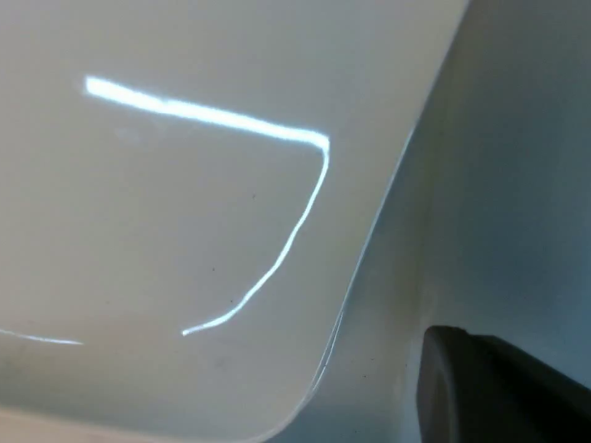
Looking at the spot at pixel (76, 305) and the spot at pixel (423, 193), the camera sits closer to the spot at pixel (76, 305).
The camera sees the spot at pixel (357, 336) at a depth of 26.1 centimetres.
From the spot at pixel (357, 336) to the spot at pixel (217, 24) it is 15.0 centimetres.
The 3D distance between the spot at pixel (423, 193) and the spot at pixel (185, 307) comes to 13.7 centimetres.
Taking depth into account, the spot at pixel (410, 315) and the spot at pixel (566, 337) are 7.1 centimetres apart.
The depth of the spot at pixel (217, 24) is 19.5 centimetres.
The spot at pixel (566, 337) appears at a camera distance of 22.7 centimetres.
